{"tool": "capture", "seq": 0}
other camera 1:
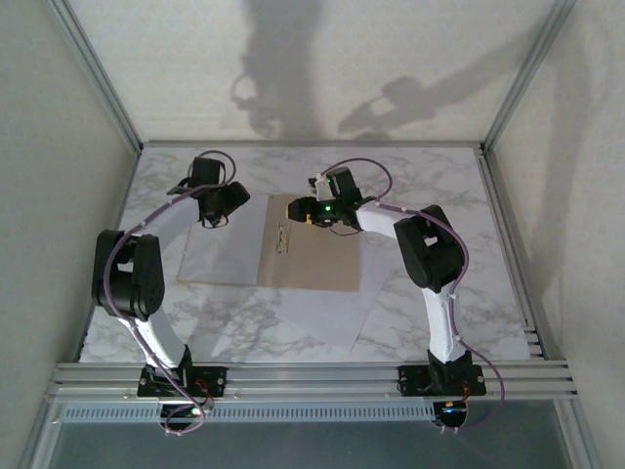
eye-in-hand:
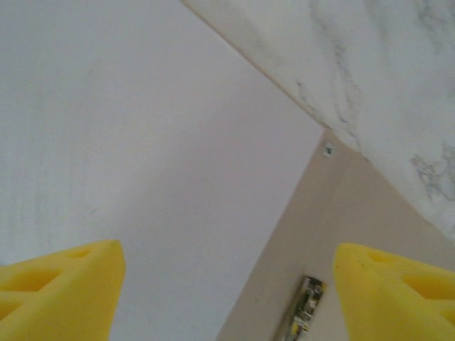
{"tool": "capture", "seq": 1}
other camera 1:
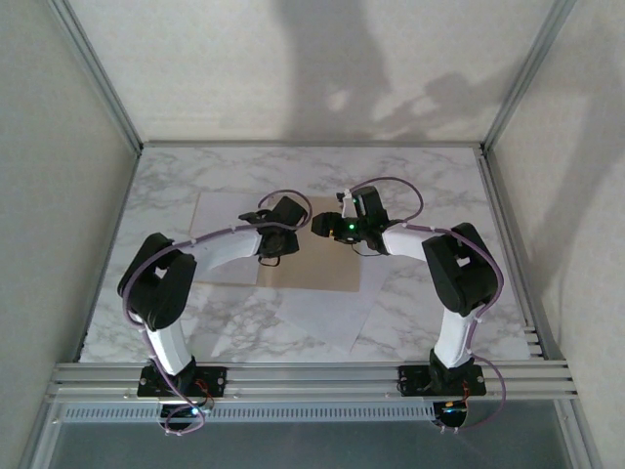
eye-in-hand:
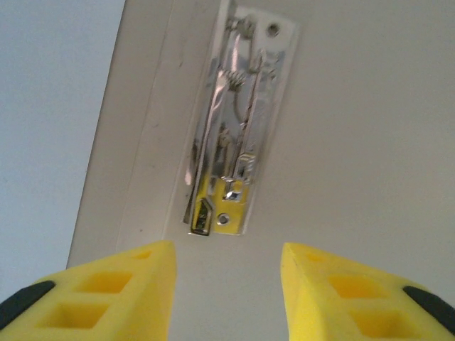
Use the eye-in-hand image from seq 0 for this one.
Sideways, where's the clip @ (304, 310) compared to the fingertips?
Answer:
right by 6.0 cm
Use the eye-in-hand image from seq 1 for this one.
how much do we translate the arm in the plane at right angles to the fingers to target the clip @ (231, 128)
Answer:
right by 0.0 cm, up by 2.7 cm
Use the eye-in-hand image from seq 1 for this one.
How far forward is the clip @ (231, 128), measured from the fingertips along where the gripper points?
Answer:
about 5.0 cm
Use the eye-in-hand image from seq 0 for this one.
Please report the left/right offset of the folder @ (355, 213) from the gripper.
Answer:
right by 10.7 cm
